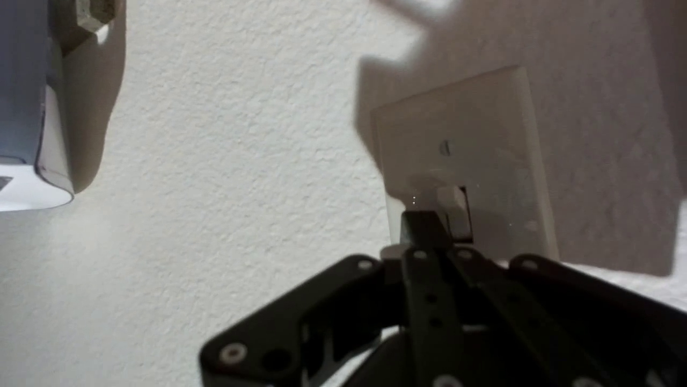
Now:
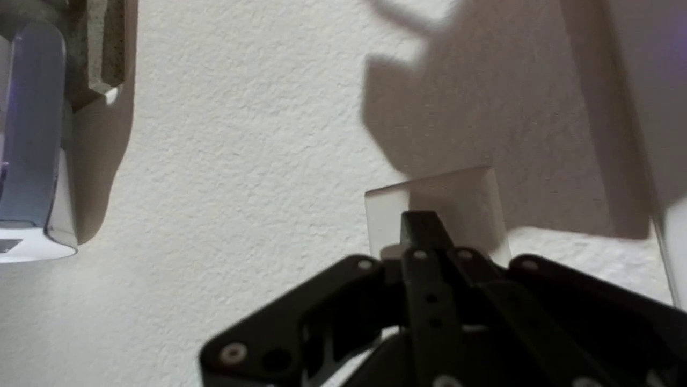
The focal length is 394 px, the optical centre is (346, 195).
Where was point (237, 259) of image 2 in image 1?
[239, 195]
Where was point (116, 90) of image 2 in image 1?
[107, 27]
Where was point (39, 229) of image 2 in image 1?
[30, 166]
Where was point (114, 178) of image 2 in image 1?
[109, 121]
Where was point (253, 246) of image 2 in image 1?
[255, 180]
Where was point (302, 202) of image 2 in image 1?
[308, 128]
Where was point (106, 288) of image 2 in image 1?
[105, 236]
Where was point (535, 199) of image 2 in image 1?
[573, 101]
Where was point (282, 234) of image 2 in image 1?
[286, 164]
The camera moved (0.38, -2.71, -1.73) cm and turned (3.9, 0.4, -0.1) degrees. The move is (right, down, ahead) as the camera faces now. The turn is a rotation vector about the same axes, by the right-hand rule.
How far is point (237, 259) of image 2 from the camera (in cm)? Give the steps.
Same point in image 1: (239, 195)
Lens distortion: small
Corrected for the turn = (239, 195) rotated by (-3.9, -0.4, 0.1) degrees = (236, 222)
Disparity in y = 222 - 259 = -37 px
Pixels from centre = 222 - 195 = 27 px
Depth = (focal length * move down - pixels from centre * move ahead) / disparity = (394 * (-2.71) - 27 * (-1.73)) / (-37) = (-1067.74 - (-46.71)) / (-37) = -1021.03 / (-37) = 27.6 cm
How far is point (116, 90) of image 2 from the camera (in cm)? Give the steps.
Same point in image 1: (107, 27)
Lens distortion: small
Corrected for the turn = (107, 27) rotated by (-3.9, -0.4, 0.1) degrees = (110, 57)
Disparity in y = 57 - 90 = -33 px
Pixels from centre = 57 - 195 = -138 px
Depth = (focal length * move down - pixels from centre * move ahead) / disparity = (394 * (-2.71) - (-138) * (-1.73)) / (-33) = (-1067.74 - 238.74) / (-33) = -1306.48 / (-33) = 39.6 cm
